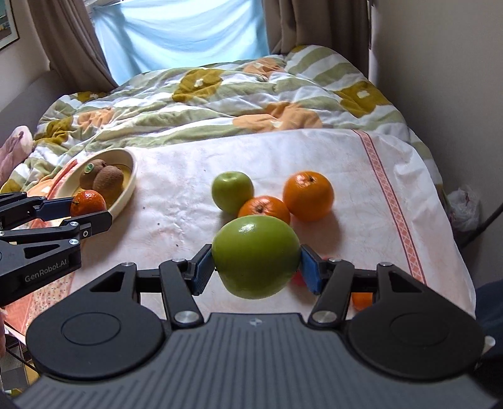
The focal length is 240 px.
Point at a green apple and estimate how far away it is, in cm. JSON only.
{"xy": [255, 252], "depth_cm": 11.4}
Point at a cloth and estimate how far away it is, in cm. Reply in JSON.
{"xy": [81, 43], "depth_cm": 97.1}
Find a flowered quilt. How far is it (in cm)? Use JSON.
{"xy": [311, 87], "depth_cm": 79.2}
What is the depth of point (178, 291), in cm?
7.1
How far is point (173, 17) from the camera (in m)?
1.119
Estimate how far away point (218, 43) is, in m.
1.277
